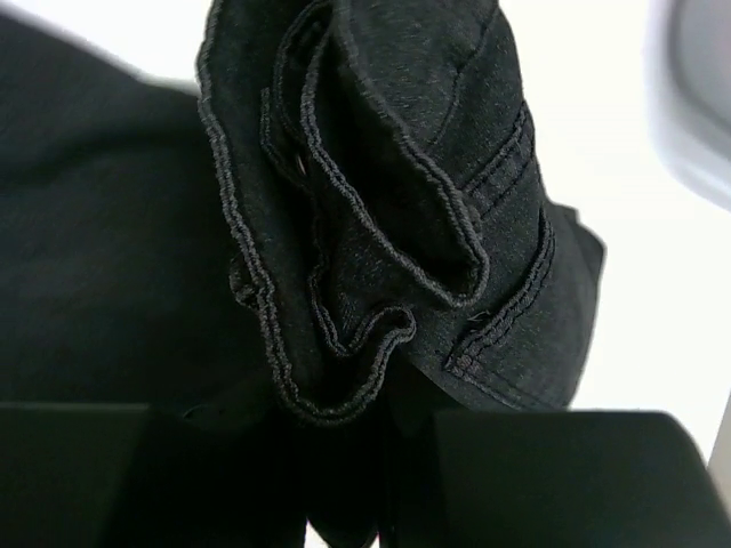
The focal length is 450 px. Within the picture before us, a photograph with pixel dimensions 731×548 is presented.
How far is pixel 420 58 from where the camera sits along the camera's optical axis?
0.112 m

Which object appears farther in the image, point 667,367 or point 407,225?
point 667,367

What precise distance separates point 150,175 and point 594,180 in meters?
0.317

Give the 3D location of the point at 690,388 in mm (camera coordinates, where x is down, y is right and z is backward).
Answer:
(115, 346, -471)

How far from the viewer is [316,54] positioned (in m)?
0.098

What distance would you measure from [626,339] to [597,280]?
0.256 ft

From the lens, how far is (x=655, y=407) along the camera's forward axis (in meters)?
0.447

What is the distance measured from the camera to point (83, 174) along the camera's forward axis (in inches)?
7.50

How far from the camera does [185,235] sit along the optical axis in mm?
207

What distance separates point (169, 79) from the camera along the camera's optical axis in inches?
8.13

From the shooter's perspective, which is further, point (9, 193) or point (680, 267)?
point (680, 267)

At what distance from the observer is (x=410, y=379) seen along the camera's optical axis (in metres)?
0.096

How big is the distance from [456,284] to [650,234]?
37.5 cm

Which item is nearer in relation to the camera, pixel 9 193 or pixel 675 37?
pixel 9 193

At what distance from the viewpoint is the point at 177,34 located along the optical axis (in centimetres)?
20.5

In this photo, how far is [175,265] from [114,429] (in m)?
0.185

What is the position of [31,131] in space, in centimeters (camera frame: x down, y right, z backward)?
(-6.1, -13.6, -18.0)
